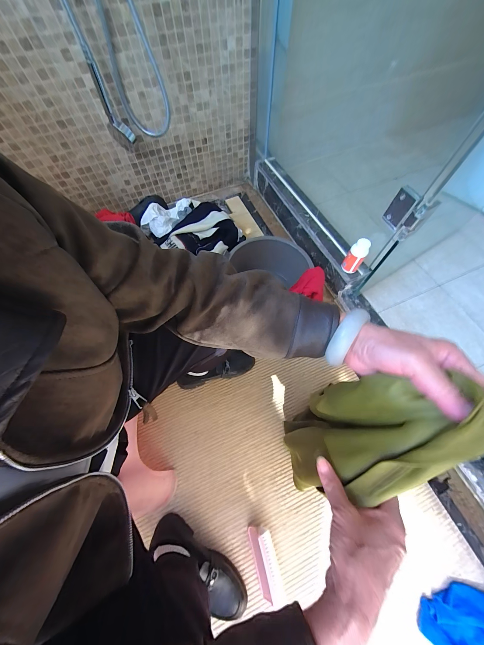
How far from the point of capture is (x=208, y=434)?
0.640m

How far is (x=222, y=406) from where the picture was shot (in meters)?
0.670

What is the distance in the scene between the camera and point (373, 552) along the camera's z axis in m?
0.195

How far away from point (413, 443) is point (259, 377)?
51.5cm

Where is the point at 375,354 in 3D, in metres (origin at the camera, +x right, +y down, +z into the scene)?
(0.122, 0.029, 0.208)

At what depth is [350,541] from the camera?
0.202 meters

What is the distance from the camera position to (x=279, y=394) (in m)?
0.672

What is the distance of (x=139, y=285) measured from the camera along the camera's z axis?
0.683ft

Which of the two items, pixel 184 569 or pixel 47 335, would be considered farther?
pixel 184 569

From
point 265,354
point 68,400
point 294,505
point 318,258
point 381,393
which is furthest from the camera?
point 318,258

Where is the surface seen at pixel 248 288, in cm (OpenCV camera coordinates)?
(0.7, -3.8, 25.1)

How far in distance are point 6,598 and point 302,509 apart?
1.950 ft

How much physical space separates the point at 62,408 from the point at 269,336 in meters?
0.195

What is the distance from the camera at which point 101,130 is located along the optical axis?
1.061m

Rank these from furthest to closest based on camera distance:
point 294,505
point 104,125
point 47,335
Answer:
1. point 104,125
2. point 294,505
3. point 47,335

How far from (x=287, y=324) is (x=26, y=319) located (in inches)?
7.89

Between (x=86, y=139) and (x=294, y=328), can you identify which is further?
(x=86, y=139)

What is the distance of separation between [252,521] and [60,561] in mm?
506

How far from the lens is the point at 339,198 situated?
3.701 ft

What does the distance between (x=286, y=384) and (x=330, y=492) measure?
445 mm

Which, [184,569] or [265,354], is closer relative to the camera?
[265,354]

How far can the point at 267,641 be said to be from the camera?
17.4 cm

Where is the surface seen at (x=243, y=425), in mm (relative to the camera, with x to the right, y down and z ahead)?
(6, 292, 645)
